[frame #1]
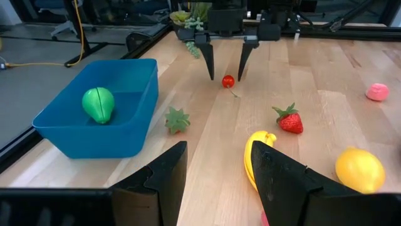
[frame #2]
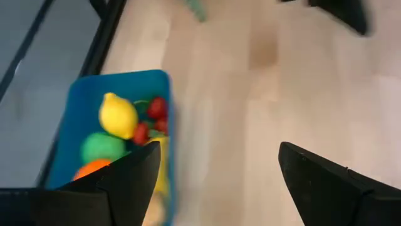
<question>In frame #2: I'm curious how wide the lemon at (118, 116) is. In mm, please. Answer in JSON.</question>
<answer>{"result_mm": 49}</answer>
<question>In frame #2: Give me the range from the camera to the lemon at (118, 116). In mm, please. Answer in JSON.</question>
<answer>{"result_mm": 246}</answer>
